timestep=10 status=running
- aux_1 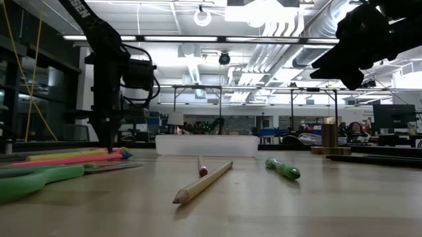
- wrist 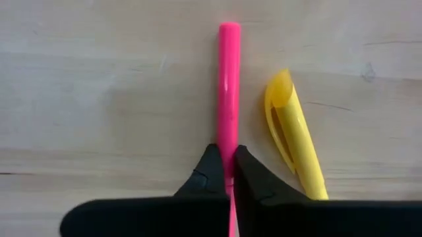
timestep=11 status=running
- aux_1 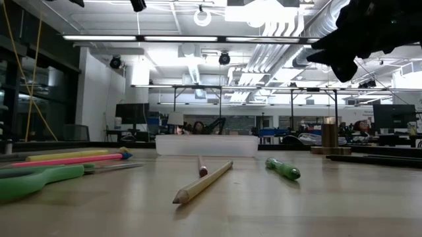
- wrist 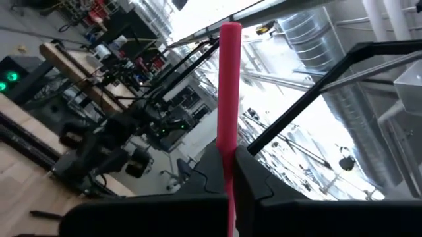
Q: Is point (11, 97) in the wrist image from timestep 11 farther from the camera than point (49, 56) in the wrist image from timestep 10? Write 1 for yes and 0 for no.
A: 1
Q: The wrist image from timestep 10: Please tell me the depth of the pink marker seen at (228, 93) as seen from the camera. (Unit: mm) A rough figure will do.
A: 96 mm
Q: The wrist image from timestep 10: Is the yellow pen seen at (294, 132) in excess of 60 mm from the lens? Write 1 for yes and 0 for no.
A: 1
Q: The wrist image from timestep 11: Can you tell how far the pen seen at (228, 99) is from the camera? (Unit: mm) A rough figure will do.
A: 94 mm
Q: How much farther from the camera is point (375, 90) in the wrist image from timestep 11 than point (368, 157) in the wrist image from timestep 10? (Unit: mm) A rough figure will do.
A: 2604 mm
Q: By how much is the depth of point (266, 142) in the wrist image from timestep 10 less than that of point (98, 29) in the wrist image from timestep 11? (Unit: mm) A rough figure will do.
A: 4854 mm
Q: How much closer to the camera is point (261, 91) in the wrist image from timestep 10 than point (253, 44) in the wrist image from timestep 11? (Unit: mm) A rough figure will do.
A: 4220 mm
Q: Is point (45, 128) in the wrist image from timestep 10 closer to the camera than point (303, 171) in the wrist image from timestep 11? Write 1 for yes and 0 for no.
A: 1
